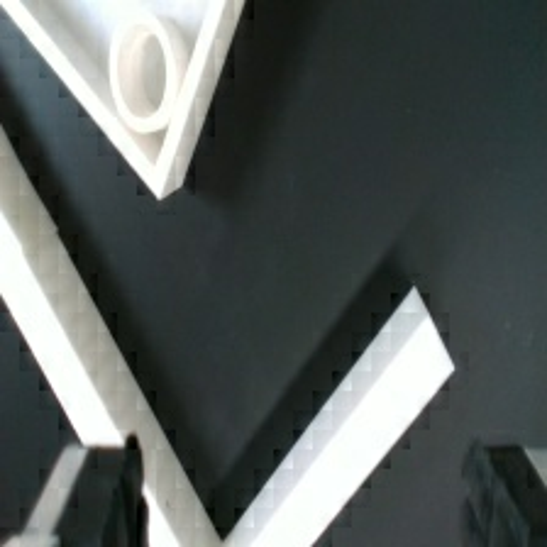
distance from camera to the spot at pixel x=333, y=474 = 0.20 meters
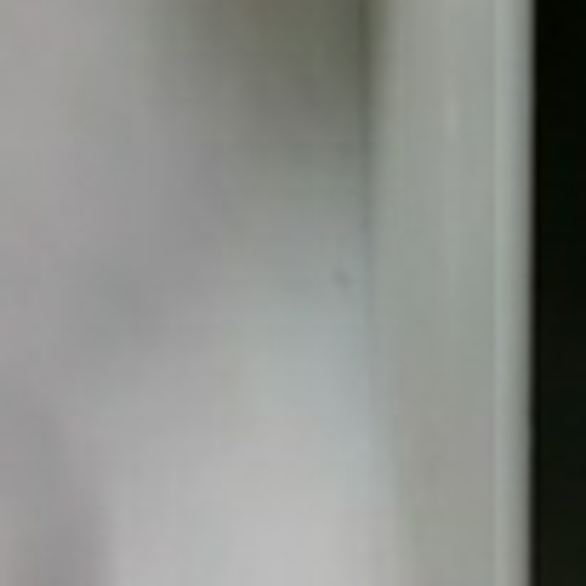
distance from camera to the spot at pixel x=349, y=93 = 0.09 meters
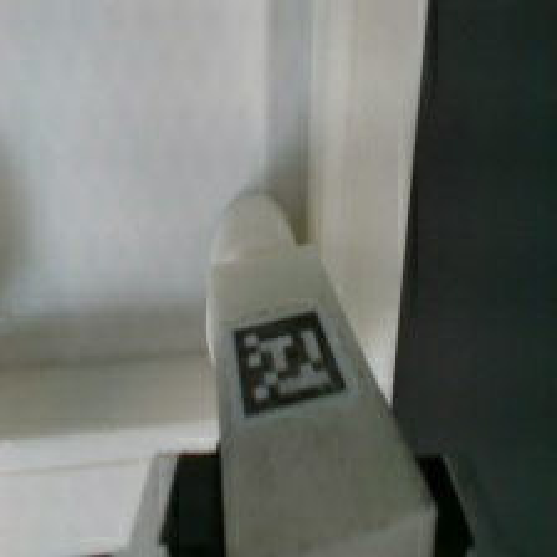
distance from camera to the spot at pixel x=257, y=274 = 0.09 meters
